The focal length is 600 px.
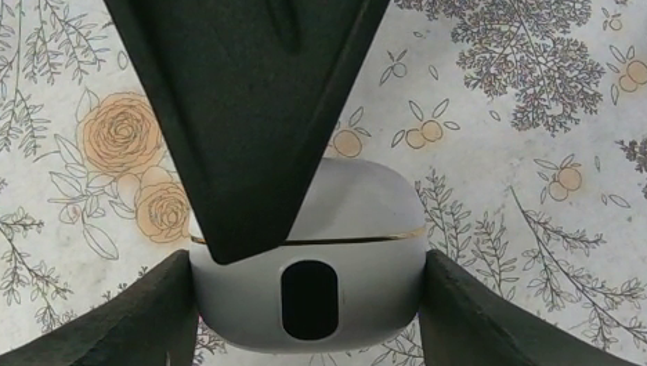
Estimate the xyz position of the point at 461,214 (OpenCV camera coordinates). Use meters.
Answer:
(0.057, 0.013, 0.251)

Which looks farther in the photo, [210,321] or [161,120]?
[210,321]

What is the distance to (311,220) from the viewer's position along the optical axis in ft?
0.413

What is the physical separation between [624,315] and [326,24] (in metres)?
0.205

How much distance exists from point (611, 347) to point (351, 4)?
0.668ft

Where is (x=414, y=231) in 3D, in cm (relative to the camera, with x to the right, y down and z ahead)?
(2.0, 1.1, 13.0)

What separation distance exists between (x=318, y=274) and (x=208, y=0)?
2.43 inches

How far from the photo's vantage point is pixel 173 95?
92mm

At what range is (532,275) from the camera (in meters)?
0.244

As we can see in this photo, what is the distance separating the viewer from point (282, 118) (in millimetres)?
94

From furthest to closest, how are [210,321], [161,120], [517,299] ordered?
[517,299], [210,321], [161,120]

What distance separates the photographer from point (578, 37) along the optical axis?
271 millimetres

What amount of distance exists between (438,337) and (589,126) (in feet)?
0.576

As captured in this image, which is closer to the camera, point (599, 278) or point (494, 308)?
point (494, 308)

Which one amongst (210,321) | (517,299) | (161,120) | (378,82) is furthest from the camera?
(378,82)

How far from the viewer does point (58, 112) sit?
266 mm

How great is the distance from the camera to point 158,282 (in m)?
0.116

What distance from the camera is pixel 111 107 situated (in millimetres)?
267

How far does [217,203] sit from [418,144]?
174 mm

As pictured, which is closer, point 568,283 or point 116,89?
point 568,283

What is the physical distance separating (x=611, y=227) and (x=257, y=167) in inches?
7.93

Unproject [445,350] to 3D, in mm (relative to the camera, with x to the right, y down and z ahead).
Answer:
(23, 32, 114)

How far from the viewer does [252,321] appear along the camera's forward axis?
0.130 metres
